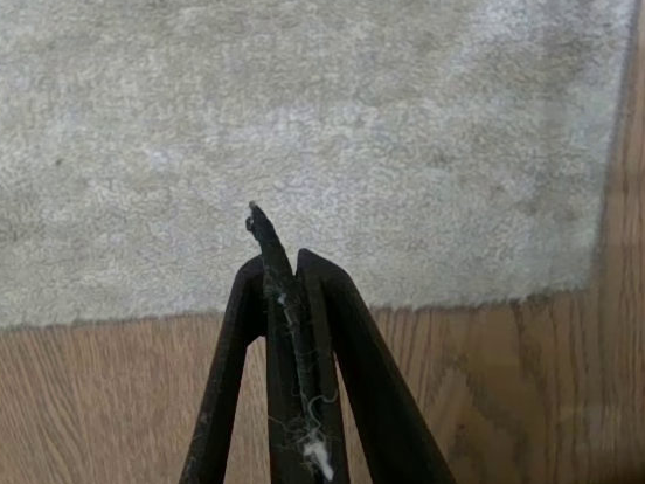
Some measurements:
(1) please estimate depth for the spot at (x=373, y=70)
In cm, please. Answer in a sentence.
Solution: From the lens, the spot at (x=373, y=70) is about 45.3 cm away.
(2) How far into the scene is the spot at (x=392, y=285), counting from the camera (cm)? Tell me briefly.
Solution: The spot at (x=392, y=285) is at a depth of 49.1 cm.
(3) As seen in the photo, which lies farther from the camera: the spot at (x=638, y=346) or the spot at (x=528, y=52)? Answer in a sentence.
Solution: From the camera's viewpoint, the farther of the spot at (x=638, y=346) and the spot at (x=528, y=52) is the spot at (x=638, y=346).
(4) Tell me how far into the scene the spot at (x=309, y=88) sits, measured from the camera. In cm, please. Answer in a sentence.
Solution: The distance between the lens and the spot at (x=309, y=88) is 45.3 cm.
